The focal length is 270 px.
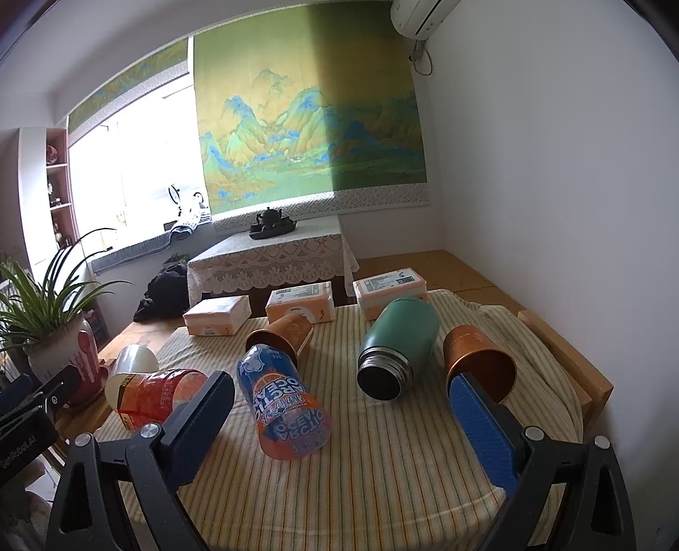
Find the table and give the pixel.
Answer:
[339,498]

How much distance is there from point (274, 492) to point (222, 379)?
162mm

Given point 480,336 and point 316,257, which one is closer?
point 480,336

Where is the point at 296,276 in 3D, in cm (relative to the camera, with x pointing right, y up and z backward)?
(-17.9, -0.4, -114.5)

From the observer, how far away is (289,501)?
16.6cm

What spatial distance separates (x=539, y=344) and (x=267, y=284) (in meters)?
1.041

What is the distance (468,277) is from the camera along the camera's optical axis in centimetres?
132.9

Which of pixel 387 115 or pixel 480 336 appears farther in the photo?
pixel 387 115

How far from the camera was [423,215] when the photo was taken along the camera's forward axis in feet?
5.838

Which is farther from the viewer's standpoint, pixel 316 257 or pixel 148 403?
pixel 316 257

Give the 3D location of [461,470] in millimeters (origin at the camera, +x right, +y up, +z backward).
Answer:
(103, -161, -170)

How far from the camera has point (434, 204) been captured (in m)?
1.753

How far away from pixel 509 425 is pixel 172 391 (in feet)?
0.819

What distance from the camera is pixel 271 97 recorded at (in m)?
1.474

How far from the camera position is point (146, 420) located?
0.185 m

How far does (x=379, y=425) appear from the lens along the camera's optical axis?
239mm

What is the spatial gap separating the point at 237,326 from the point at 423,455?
0.377 m

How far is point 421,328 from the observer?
285 mm
